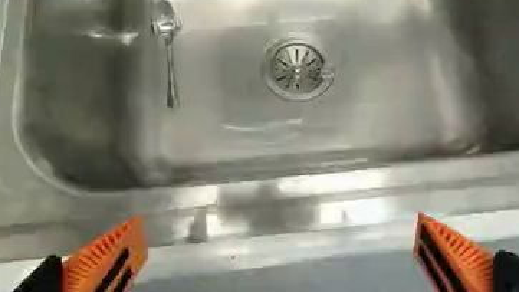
in the image, relative to the drain at [296, 74], is the faucet at [166, 26] left or right?
Options: right | left
Answer: left
Is a gripper opening of 60 mm too small to fit around the drain at [296, 74]?
Options: No | Yes
Answer: Yes
Considering only the image's vertical axis, to reach the drain at [296, 74], which way does the faucet at [166, 26] need to move?
Options: up | down
Answer: down
